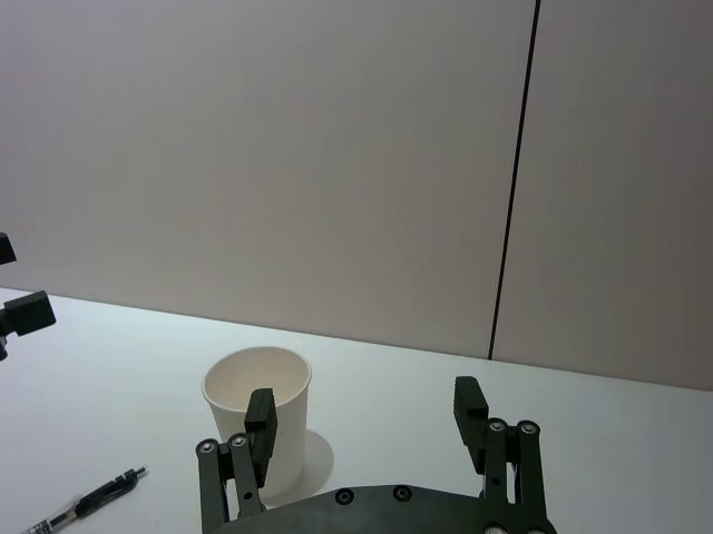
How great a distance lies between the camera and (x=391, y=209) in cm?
52.3

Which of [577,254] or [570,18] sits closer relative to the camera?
[570,18]

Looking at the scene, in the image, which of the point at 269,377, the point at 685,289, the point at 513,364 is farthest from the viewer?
the point at 513,364

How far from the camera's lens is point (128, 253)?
0.618m

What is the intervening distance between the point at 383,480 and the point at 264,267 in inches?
12.35

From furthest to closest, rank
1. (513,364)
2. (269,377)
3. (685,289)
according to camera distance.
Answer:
(513,364) → (685,289) → (269,377)

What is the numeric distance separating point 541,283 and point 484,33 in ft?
0.911

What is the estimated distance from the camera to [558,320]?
1.719 ft

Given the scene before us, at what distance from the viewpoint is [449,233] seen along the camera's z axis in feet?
1.697

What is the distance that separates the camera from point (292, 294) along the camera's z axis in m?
0.599

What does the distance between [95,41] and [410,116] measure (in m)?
0.369

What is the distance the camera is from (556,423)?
459 mm

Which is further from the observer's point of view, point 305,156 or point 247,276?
point 247,276

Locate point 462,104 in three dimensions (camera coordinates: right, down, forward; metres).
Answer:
(0.112, -0.171, 0.461)

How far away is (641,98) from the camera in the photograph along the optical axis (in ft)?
1.377

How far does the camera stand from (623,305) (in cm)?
49.8

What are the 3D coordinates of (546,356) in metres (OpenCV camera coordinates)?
(0.236, 0.113, 0.544)

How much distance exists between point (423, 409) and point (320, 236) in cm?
24.1

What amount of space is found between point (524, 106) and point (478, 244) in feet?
0.511

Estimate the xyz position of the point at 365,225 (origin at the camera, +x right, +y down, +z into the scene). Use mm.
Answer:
(11, -50, 537)

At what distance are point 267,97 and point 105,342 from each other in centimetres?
37.5

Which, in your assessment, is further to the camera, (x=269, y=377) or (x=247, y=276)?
(x=247, y=276)

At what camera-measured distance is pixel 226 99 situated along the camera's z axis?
50.2 centimetres
